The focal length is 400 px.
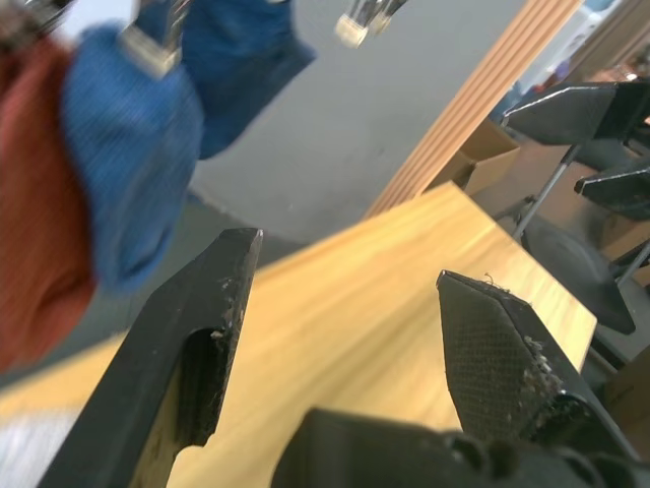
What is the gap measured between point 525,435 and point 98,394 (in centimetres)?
6.8

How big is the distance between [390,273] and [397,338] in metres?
0.086

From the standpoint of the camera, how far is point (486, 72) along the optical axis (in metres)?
0.478

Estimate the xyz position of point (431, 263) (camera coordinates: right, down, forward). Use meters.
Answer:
(0.133, 0.024, 0.492)

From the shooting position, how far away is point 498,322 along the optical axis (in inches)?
3.00

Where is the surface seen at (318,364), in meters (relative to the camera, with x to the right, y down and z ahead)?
(-0.004, 0.108, 0.360)

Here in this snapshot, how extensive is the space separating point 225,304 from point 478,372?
5.1cm

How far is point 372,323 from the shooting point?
0.405m

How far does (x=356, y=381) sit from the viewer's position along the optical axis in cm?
35.7

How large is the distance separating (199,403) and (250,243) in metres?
0.033

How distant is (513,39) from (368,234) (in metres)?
0.283

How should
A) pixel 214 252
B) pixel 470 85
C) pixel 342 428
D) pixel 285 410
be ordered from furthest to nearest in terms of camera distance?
1. pixel 470 85
2. pixel 285 410
3. pixel 214 252
4. pixel 342 428

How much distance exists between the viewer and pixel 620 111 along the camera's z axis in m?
0.196

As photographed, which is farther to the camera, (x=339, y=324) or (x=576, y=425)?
(x=339, y=324)

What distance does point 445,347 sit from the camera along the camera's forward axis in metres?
0.098

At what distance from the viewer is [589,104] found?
0.656 ft

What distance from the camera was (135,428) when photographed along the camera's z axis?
0.058 metres

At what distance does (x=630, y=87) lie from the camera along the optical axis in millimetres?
190

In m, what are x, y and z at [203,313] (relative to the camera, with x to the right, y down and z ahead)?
(-0.019, 0.011, 0.065)

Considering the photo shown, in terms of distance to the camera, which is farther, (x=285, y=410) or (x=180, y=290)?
(x=285, y=410)

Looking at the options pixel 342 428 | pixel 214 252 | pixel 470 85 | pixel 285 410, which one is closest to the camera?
pixel 342 428

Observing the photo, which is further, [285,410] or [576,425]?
[285,410]

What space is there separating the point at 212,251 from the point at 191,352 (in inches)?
0.91
